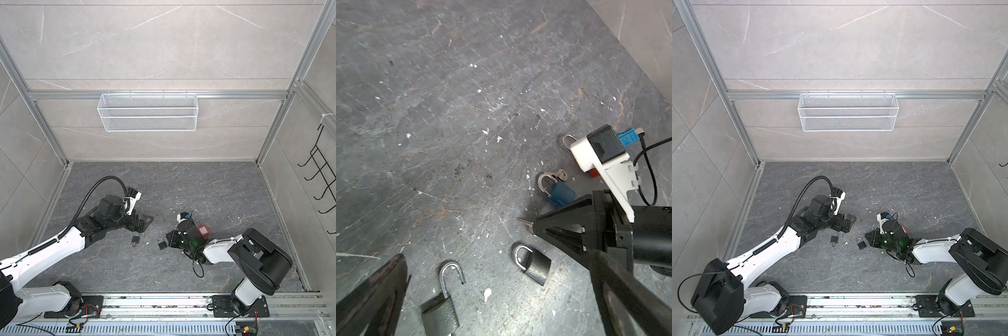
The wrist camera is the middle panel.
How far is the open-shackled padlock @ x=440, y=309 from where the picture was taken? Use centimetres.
approximately 20.1 centimetres
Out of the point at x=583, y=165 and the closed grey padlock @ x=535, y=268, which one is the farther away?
the closed grey padlock @ x=535, y=268
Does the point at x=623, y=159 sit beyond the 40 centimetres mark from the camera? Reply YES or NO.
NO
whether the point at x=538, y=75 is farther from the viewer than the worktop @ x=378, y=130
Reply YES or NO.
YES
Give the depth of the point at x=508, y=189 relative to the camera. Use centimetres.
approximately 28.1 centimetres
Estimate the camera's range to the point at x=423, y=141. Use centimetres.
approximately 26.3 centimetres
